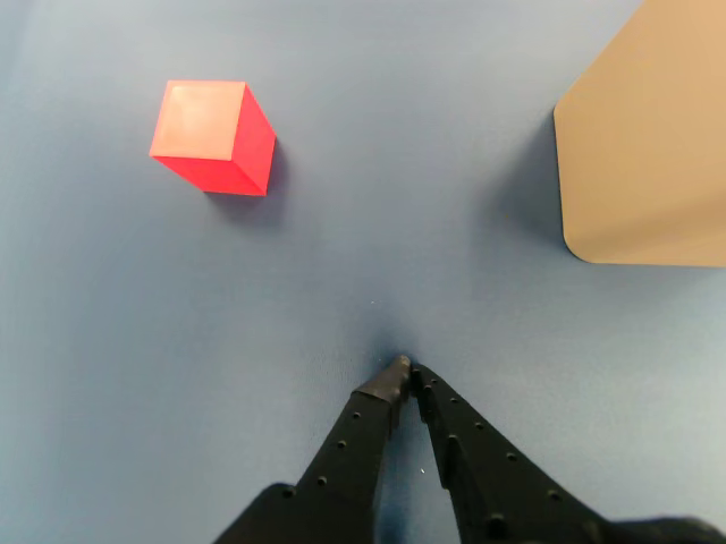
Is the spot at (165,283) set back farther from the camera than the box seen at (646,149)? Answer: yes
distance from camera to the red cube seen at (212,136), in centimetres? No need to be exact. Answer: approx. 13 cm
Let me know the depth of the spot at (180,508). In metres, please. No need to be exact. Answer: approx. 0.14 m
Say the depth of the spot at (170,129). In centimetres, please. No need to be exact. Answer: approx. 13 cm
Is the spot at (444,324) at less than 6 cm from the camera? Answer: no
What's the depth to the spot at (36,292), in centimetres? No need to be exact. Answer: approx. 16 cm
